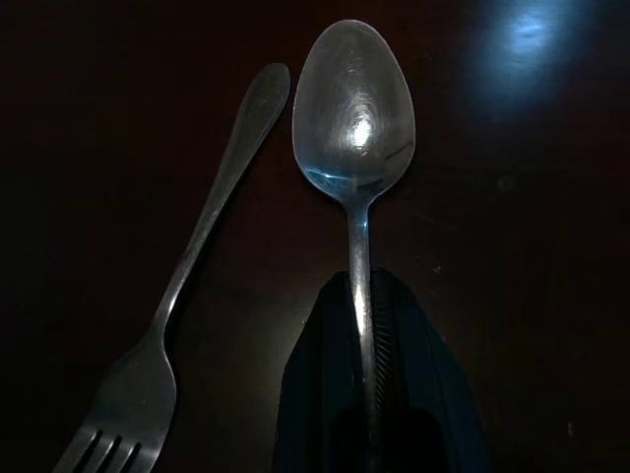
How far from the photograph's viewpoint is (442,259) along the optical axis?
10.8cm

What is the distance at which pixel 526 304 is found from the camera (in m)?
0.10

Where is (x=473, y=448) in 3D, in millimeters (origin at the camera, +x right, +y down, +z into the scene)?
(25, 33, 61)

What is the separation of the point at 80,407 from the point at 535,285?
12.6cm

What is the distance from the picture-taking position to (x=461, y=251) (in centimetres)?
11.0

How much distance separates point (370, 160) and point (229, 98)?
0.192ft

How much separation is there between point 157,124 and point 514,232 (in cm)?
12.1

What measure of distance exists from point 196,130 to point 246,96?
21 millimetres

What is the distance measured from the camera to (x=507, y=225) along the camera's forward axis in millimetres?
112

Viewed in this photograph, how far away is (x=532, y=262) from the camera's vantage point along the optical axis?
0.11 metres

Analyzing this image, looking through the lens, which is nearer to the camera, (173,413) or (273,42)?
(173,413)

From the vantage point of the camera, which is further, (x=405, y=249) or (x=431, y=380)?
(x=405, y=249)

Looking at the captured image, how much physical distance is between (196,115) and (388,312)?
0.10m

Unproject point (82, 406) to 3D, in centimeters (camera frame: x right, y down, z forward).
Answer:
(-6.3, 4.7, 10.8)

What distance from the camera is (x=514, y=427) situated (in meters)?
0.09

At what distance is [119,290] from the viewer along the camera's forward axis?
116 mm

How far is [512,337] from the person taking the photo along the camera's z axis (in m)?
0.10

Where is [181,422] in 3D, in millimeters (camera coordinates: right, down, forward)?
(-33, 47, 99)

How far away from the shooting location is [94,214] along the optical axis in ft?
0.42

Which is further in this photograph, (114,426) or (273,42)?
(273,42)

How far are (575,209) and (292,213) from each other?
8.0 cm
